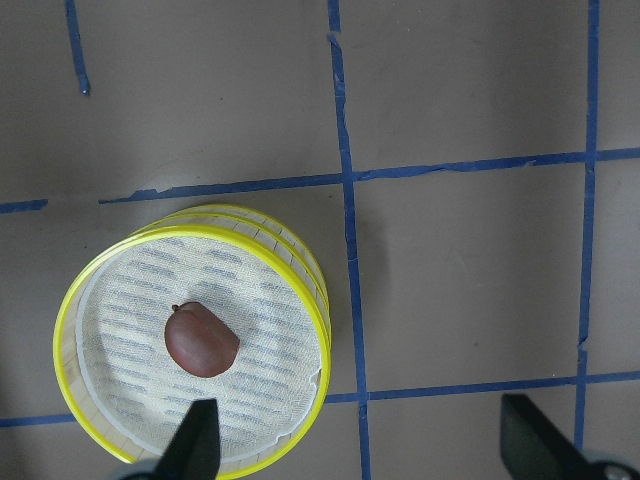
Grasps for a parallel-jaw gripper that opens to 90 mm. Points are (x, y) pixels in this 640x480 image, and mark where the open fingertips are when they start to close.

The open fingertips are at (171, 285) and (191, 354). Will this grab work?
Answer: No

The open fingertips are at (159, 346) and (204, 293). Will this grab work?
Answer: Yes

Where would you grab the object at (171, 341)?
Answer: [[168, 365], [204, 288]]

